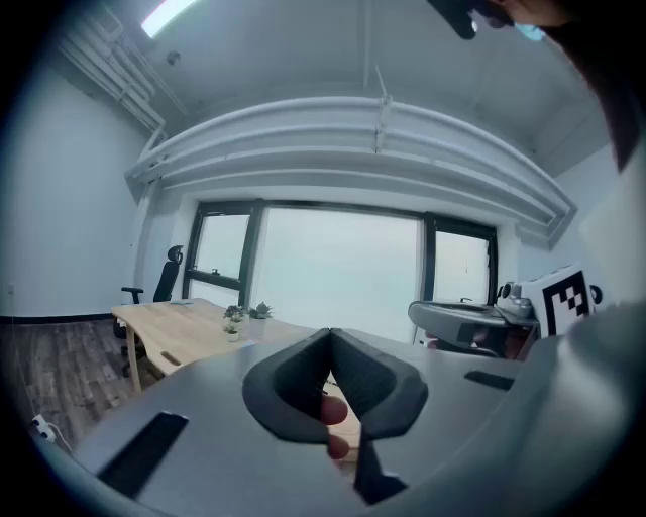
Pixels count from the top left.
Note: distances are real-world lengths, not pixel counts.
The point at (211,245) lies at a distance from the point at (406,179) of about two thousand one hundred fifty-eight millimetres.
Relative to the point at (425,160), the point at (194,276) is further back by six hundred thirteen millimetres.
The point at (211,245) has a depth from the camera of one thousand five hundred eighty-eight millimetres.
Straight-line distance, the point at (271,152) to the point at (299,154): two hundred forty-four millimetres.
